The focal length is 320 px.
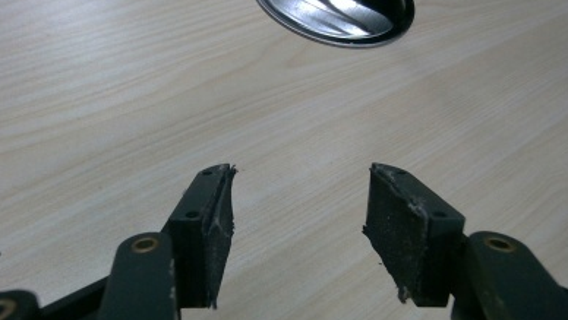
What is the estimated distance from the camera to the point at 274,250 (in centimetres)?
15.9

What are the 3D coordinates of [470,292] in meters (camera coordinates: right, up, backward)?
(0.038, -0.027, -0.064)

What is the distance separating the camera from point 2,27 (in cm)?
19.2

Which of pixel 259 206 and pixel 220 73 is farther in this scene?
pixel 220 73

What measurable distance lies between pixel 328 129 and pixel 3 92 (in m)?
0.187

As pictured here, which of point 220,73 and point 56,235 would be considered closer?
point 56,235

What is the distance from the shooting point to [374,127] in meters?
0.212

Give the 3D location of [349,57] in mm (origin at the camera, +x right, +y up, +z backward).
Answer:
(49, 77, -241)

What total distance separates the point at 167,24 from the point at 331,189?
161 mm

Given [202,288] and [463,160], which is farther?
[463,160]

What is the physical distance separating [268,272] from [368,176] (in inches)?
3.28

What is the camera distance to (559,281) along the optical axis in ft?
0.603

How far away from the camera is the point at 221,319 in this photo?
13.9cm

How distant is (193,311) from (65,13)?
208mm

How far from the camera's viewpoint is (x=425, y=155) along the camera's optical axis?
20.9 cm

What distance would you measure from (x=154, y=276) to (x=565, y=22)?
447 millimetres

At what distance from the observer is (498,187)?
0.684ft

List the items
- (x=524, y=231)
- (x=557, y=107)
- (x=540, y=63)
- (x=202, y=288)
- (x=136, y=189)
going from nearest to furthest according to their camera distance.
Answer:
(x=202, y=288), (x=136, y=189), (x=524, y=231), (x=557, y=107), (x=540, y=63)

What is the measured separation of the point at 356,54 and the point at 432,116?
0.236ft

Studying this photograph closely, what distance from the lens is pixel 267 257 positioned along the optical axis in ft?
0.512

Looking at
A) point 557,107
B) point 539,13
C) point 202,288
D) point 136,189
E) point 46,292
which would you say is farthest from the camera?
point 539,13

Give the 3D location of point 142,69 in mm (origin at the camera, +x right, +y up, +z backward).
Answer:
(-89, 57, -197)

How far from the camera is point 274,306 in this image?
0.479 ft
